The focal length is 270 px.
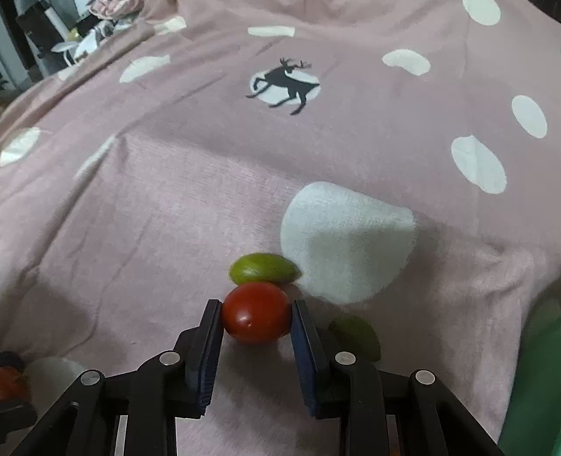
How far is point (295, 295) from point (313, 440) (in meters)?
0.076

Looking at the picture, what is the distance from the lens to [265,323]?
10.6cm

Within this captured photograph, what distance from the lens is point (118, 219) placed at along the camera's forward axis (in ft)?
0.486

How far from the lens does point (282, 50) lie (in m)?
0.287

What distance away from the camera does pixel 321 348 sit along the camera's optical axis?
0.085 m

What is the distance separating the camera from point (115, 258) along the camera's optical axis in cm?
14.0

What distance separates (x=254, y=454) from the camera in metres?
0.095

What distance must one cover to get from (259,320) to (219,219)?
6.5cm

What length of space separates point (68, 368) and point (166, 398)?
0.356 feet

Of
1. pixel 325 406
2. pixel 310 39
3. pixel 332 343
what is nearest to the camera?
pixel 325 406

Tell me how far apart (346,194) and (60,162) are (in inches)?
9.89

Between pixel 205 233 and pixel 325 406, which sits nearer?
pixel 325 406

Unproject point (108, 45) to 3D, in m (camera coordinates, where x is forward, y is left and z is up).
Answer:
(0.293, 0.264, 0.299)

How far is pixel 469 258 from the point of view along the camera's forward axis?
11.8 centimetres

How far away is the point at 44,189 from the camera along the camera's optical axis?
0.567ft

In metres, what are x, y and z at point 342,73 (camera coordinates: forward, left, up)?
(0.259, -0.072, 0.170)

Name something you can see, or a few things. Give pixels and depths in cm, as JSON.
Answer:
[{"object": "green fruit", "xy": [264, 268], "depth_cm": 13.4}, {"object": "bright red tomato", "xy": [257, 318], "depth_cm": 10.6}]

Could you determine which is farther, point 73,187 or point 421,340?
point 73,187
